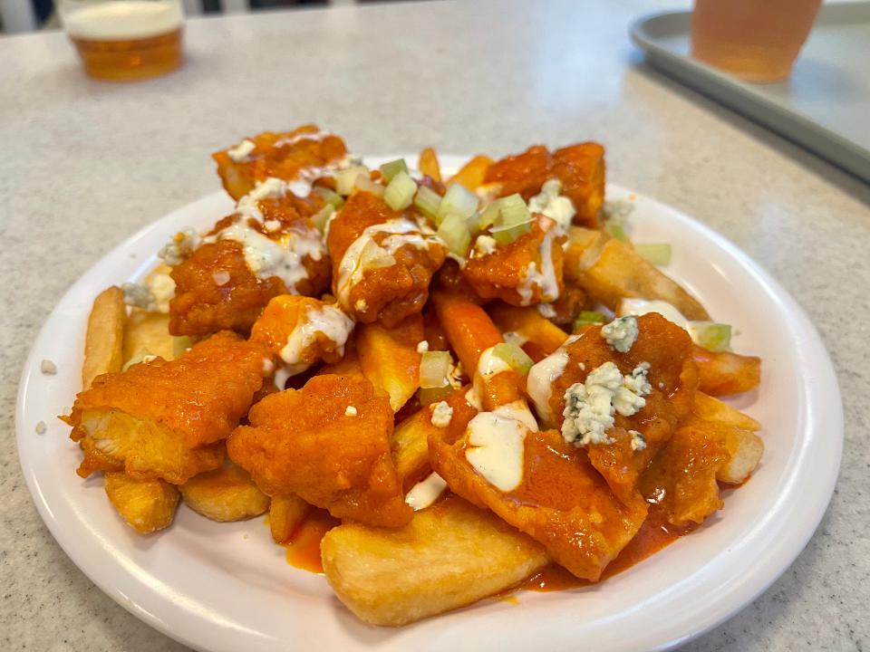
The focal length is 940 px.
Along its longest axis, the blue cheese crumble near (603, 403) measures 30 millimeters.
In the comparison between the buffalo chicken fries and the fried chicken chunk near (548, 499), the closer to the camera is the fried chicken chunk.
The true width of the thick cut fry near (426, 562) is 26 millimeters.
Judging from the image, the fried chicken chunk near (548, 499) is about 58 millimeters long.
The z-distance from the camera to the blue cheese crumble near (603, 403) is 250 millimeters.
